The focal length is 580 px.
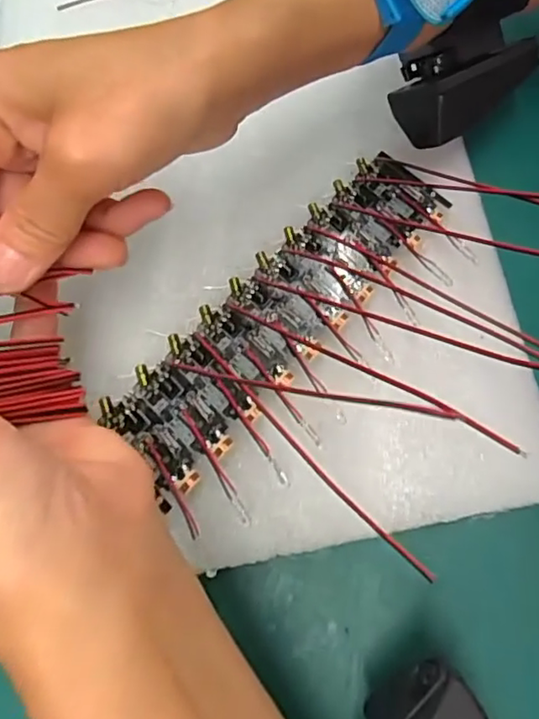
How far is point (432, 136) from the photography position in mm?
226

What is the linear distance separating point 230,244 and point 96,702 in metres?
0.153

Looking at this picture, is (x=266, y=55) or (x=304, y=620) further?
(x=304, y=620)

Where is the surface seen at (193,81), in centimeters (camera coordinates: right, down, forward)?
(-2.1, -7.6, 14.8)

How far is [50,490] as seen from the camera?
0.500 feet

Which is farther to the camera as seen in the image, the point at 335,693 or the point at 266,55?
the point at 335,693

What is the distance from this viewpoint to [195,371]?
23.6 centimetres

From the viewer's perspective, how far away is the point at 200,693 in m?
0.165

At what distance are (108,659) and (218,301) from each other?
0.412 feet

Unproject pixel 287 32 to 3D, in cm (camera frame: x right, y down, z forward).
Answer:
(0.5, -9.8, 15.6)

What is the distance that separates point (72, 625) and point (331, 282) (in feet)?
0.462

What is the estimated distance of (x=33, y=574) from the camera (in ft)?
0.477

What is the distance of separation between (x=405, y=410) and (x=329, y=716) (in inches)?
3.85

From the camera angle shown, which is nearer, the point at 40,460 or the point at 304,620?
the point at 40,460

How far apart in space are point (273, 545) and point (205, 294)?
0.311 feet

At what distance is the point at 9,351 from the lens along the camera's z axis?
0.625 ft

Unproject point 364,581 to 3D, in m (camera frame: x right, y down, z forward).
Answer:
(0.037, 0.074, 0.237)

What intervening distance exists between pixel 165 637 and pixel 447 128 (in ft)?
0.637

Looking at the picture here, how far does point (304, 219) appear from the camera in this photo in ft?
0.807

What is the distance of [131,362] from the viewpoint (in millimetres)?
239

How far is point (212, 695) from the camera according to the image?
16.8 centimetres
